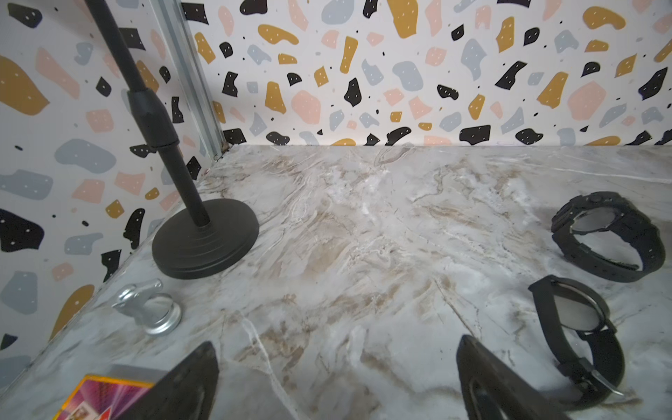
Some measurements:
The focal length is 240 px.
Operator: Which is farther away in this picture, the spot at [530, 21] or the spot at [154, 345]?
a) the spot at [530, 21] b) the spot at [154, 345]
Robot: a
Operator: Which is farther away in this picture, the spot at [477, 322] or the spot at [377, 184]?
a) the spot at [377, 184] b) the spot at [477, 322]
Robot: a
Operator: Which is farther away in this picture, the spot at [121, 148] or the spot at [74, 132]?
a) the spot at [74, 132] b) the spot at [121, 148]
Robot: b
Operator: How far off is the spot at [302, 219] from whoever took this picture?
a) 12 inches b) 25 inches c) 8 inches d) 17 inches
Robot: a
Operator: How far do you reckon the spot at [121, 148] is from the spot at [530, 21]?
a) 24 inches b) 49 inches
Robot: a
